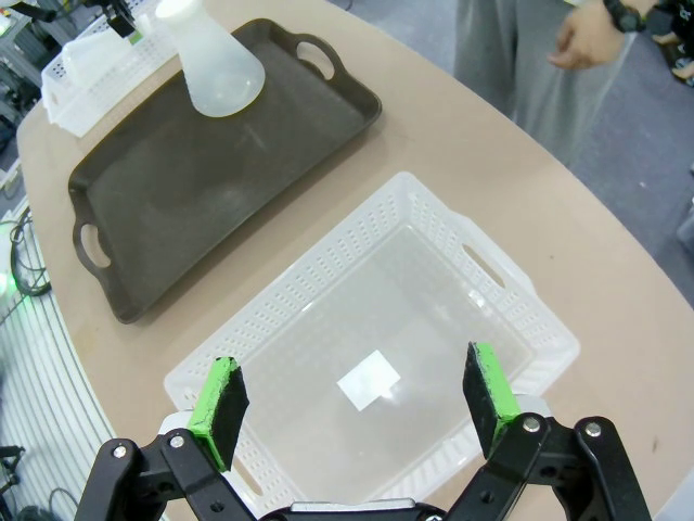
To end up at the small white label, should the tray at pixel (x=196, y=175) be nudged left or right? right
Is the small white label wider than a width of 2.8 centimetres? yep
